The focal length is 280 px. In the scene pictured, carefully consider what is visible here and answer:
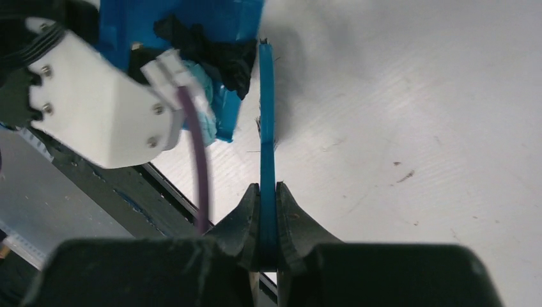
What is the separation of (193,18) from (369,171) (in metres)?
0.196

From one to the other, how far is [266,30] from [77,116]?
0.458 feet

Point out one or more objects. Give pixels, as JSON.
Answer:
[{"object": "hand brush", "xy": [266, 122]}]

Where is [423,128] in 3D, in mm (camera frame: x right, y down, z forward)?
(120, -18, 209)

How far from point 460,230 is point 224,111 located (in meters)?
0.244

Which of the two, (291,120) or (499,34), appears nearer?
(499,34)

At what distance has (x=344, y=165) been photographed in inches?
9.76

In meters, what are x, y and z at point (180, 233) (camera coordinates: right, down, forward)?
(-0.126, 0.117, 0.391)

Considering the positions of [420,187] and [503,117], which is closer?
[503,117]

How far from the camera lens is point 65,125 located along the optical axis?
0.138m

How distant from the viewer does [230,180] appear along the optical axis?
30.2 centimetres

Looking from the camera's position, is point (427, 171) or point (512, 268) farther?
point (512, 268)

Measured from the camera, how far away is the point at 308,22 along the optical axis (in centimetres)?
19.6

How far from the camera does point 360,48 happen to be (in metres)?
0.194

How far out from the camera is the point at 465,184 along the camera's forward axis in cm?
22.2

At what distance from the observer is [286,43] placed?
0.208 meters

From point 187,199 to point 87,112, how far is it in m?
0.234

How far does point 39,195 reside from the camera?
18.26 inches
